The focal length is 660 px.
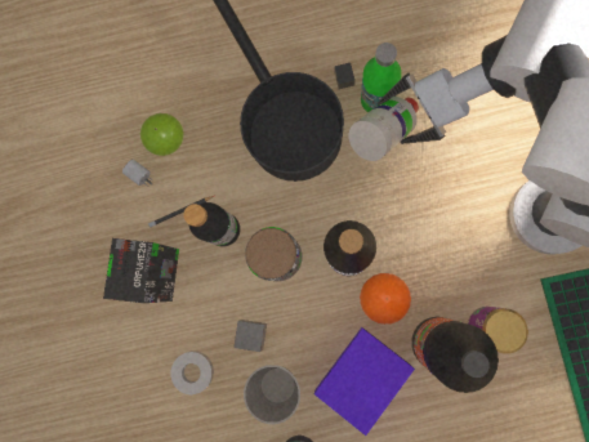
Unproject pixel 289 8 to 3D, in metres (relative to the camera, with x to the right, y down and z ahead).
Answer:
(-0.009, -0.388, 1.180)

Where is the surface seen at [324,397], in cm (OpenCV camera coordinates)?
(4.7, 27.8, 105.5)

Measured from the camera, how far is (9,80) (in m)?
1.204

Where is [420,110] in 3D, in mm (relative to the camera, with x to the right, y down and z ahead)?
(222, -195, 1144)

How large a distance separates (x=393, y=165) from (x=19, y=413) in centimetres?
77.0

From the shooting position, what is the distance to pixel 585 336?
1074 millimetres

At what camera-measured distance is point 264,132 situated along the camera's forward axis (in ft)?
3.792

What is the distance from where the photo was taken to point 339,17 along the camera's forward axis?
3.845 ft

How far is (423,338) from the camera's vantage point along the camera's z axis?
0.974 metres

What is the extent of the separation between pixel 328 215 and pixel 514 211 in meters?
0.309

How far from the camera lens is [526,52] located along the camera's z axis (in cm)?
78.0

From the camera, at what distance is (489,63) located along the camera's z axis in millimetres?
843

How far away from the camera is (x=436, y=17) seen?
1159 mm

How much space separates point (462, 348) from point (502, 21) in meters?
0.626

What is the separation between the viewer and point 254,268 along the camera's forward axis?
1015 mm
